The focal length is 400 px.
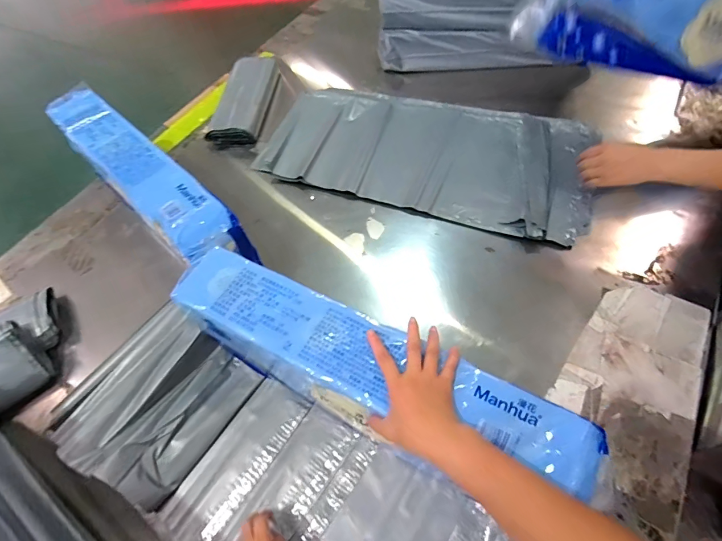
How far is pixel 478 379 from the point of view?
49.4 cm

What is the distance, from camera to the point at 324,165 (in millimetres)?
990

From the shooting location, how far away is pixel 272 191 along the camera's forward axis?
96.7 cm

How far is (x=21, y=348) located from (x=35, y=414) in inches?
4.89

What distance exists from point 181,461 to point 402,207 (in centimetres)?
65.4

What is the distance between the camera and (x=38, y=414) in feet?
2.37

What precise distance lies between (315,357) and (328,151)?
646 millimetres

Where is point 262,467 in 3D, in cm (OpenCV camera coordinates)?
(-16.1, 32.1, 65.4)

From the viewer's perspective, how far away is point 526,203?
2.760 ft

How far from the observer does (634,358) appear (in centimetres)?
69.2

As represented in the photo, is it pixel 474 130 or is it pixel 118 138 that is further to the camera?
pixel 474 130

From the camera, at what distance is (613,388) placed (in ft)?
2.20

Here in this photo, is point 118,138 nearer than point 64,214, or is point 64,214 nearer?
point 118,138

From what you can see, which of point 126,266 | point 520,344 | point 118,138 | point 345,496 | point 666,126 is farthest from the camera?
point 666,126

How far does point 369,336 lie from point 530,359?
0.36m

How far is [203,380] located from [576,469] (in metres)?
0.60

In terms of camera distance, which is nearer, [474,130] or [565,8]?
[565,8]

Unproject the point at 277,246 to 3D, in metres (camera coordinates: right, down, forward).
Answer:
(-0.178, -0.051, 0.849)

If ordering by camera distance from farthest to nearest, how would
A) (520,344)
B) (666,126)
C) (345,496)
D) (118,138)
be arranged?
(666,126)
(118,138)
(520,344)
(345,496)

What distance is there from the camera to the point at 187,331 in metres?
0.76

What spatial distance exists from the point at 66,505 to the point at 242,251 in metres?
0.49

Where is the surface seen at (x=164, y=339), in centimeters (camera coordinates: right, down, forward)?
(-36.9, 13.0, 75.2)

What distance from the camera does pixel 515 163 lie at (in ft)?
3.05
